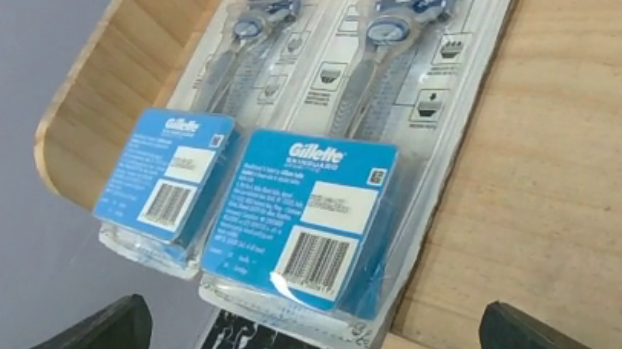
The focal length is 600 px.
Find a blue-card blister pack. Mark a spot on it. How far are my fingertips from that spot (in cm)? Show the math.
Where the fingertips would meet: pixel (308, 314), depth ~ 14.9 cm
Blue-card blister pack: pixel (161, 195), depth ~ 30.6 cm
Ahead = object depth - fingertip depth = 30.6 - 14.9 = 15.7 cm
Right of the fingertips ~ -7.7 cm
Down from the fingertips ~ -4.0 cm
Straight-line distance = sqrt(ahead**2 + right**2 + down**2) = sqrt(15.7**2 + (-7.7)**2 + (-4.0)**2) = 17.9 cm
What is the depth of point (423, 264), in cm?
22.4
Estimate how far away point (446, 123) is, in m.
0.24
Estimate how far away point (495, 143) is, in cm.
22.9
